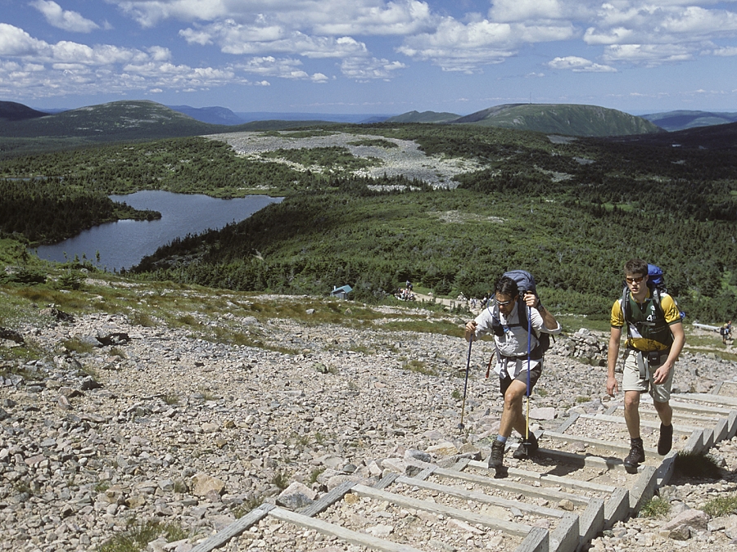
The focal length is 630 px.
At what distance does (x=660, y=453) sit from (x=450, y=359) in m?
12.1

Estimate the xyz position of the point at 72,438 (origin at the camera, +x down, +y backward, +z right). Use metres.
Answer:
(2.51, -9.62, -4.56)

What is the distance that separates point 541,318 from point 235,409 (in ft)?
21.6

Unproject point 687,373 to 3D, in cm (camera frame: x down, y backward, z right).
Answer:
(362, -2377, 1184)

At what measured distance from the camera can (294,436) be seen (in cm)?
1125

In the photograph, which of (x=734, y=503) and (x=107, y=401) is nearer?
(x=734, y=503)

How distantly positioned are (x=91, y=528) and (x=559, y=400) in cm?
1165

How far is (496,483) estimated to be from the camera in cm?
767

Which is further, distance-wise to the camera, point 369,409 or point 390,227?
point 390,227

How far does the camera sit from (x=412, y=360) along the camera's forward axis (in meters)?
19.6

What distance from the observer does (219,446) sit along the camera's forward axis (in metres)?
10.3

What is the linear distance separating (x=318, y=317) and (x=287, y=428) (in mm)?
17168

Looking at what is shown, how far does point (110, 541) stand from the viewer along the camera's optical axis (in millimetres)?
7124

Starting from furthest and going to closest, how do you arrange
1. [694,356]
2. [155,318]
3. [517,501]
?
1. [694,356]
2. [155,318]
3. [517,501]

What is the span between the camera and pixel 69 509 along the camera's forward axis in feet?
25.5

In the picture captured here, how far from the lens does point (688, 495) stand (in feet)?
26.3

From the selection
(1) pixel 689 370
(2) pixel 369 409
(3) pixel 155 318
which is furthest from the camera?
(1) pixel 689 370

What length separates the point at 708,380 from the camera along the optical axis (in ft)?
65.7

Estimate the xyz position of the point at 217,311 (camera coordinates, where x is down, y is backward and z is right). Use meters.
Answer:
(1.48, -26.32, -6.34)

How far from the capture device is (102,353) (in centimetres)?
1471

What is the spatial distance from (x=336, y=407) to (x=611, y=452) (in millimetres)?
5687

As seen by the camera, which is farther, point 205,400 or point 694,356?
point 694,356

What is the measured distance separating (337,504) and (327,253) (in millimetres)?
56857
